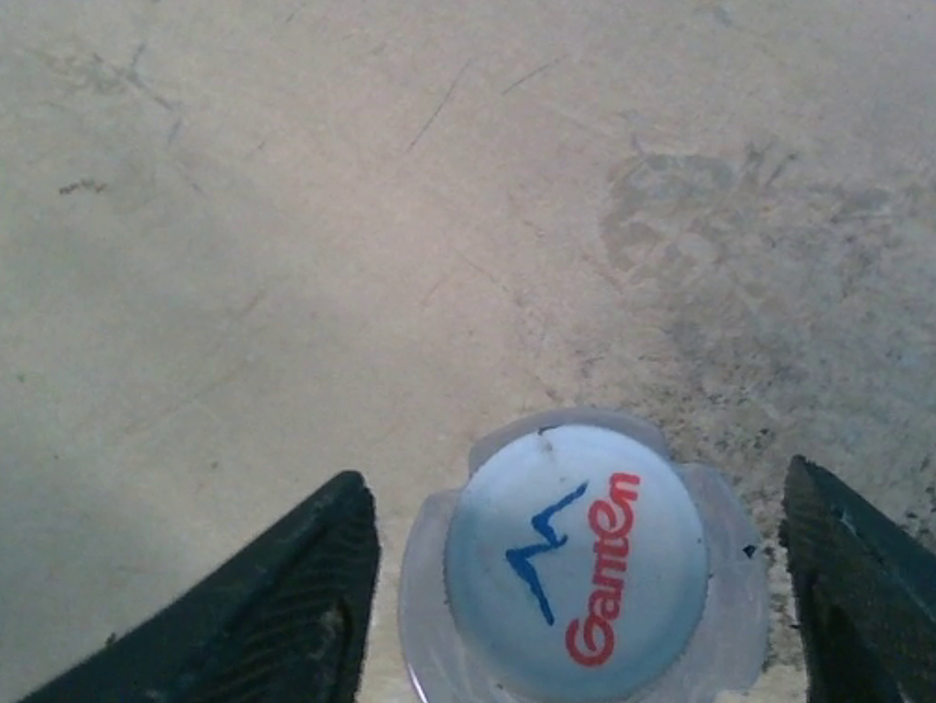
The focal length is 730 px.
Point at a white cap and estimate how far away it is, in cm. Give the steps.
Position in the image: (575, 542)
Endpoints: (445, 564), (707, 564)
Size in the image = 707 − 445 = 262 px
True size ≈ 3.2 cm
Depth = focal length × true size / size in the image = 730 × 3.2 / 262 = 8.9 cm
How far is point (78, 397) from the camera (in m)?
0.29
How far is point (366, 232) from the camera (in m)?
0.32
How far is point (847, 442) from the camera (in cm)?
27.1
